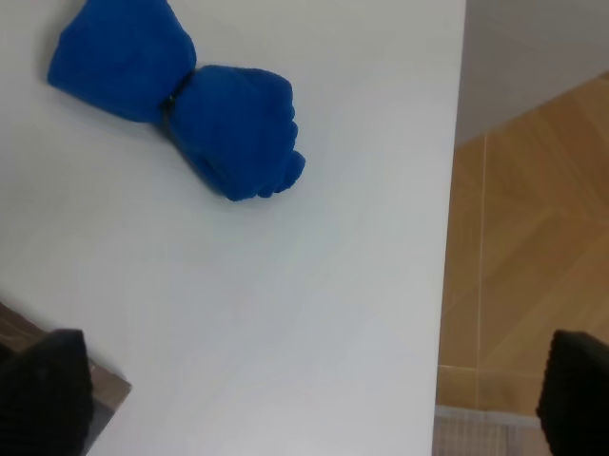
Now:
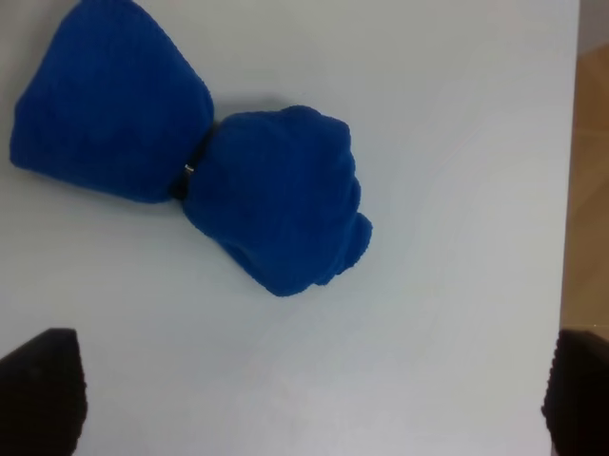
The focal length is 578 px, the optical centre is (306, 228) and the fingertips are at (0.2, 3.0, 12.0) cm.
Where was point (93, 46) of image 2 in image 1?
[119, 2]
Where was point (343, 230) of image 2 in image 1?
[283, 154]
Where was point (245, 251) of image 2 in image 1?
[210, 160]
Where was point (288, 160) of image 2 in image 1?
[247, 98]
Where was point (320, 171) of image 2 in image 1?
[269, 110]
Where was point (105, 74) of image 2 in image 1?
[125, 20]
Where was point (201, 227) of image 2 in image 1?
[179, 139]
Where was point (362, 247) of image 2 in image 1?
[296, 173]
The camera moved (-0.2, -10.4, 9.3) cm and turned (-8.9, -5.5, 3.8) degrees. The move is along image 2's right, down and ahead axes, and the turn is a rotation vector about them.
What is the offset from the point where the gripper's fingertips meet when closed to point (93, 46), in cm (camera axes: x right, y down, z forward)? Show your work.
Match in image 1: (119, 2)
Lens distortion: small
Corrected for the turn = (119, 2) rotated by (8.9, 5.5, -3.8) degrees = (149, -89)
Shift in y = -89 − 46 = -135 px
Pixels from centre = -89 − 228 = -317 px
Depth = (focal length × move down − pixels from centre × move ahead) ÷ shift = (578 × (-10.4) − (-317) × 9.3) ÷ (-135) = (-6011.2 − (-2948.1)) ÷ (-135) = -3063.1 ÷ (-135) = 22.7 cm
Right of the camera = (x − centre x) × depth ÷ focal length = (93 − 306) × 22.7 ÷ 578 = -8.4 cm
Down from the camera = (y − centre y) × depth ÷ focal length = (46 − 228) × 22.7 ÷ 578 = -7.1 cm
Offset = (right, down, depth) − fingertips = (-8.4, -7.1, 22.7) − (0.2, 3.0, 12.0) = (-8.6, -10.1, 10.7) cm
If I closed now, would that point be between the fingertips? no
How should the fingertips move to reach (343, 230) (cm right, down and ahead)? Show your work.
Match in image 1: (283, 154)
Lens distortion: small
Corrected for the turn = (283, 154) rotated by (8.9, 5.5, -3.8) degrees = (331, 60)
Shift in y = 60 − 230 = -170 px
Pixels from centre = 60 − 228 = -168 px
Depth = (focal length × move down − pixels from centre × move ahead) ÷ shift = (578 × (-10.4) − (-168) × 9.3) ÷ (-170) = (-6011.2 − (-1562.4)) ÷ (-170) = -4448.8 ÷ (-170) = 26.2 cm
Right of the camera = (x − centre x) × depth ÷ focal length = (343 − 306) × 26.2 ÷ 578 = 1.7 cm
Down from the camera = (y − centre y) × depth ÷ focal length = (230 − 228) × 26.2 ÷ 578 = 0.1 cm
Offset = (right, down, depth) − fingertips = (1.7, 0.1, 26.2) − (0.2, 3.0, 12.0) = (1.5, -2.9, 14.2) cm
If I closed now, would that point be between the fingertips? no
